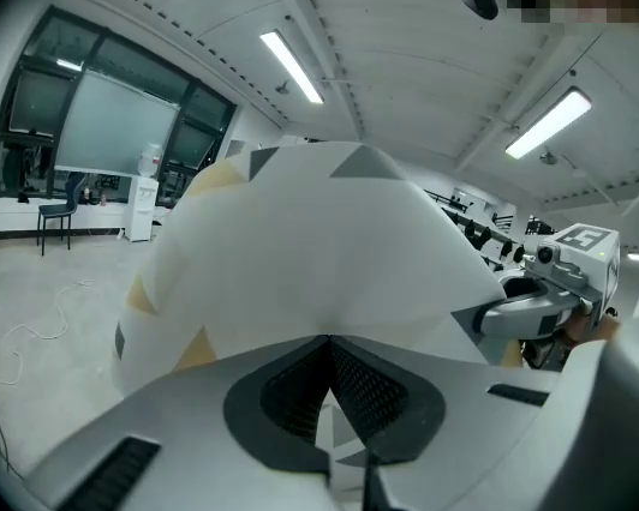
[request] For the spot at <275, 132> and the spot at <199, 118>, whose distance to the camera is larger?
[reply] the spot at <275, 132>
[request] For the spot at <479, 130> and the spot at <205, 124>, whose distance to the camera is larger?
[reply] the spot at <205, 124>
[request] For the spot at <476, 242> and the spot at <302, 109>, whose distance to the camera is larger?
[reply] the spot at <302, 109>
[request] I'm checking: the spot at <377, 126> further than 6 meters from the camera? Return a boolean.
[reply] false
